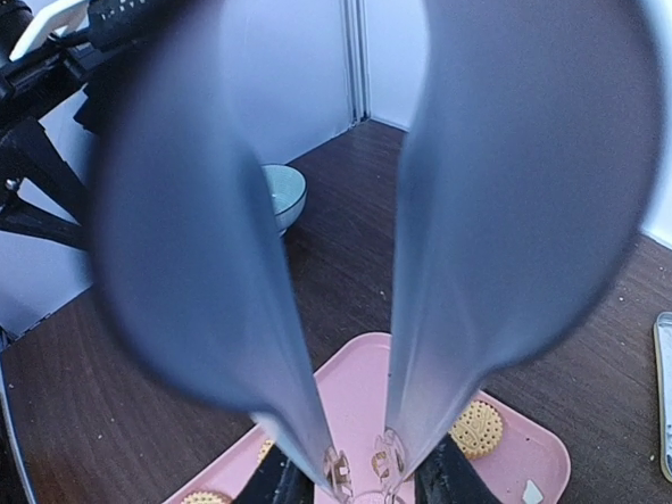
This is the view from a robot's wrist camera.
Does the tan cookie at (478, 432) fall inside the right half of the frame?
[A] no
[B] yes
B
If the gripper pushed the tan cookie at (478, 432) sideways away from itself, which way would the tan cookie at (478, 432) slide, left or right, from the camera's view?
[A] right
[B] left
A
